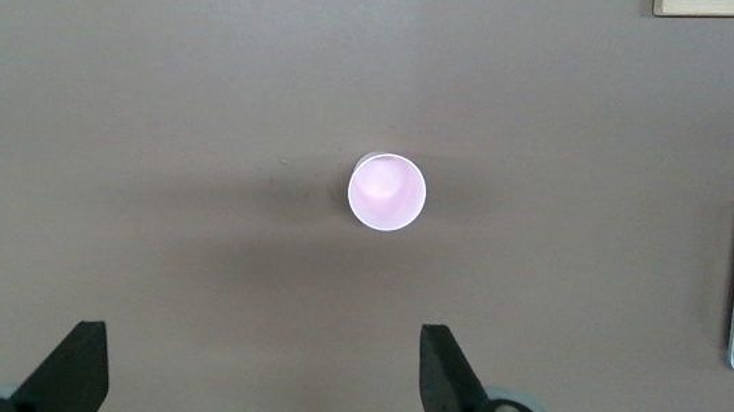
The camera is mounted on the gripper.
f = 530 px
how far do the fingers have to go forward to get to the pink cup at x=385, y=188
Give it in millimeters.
425 mm
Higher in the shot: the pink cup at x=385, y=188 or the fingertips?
the pink cup at x=385, y=188
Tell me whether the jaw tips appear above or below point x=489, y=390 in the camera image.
above
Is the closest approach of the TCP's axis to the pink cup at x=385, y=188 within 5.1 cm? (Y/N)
N
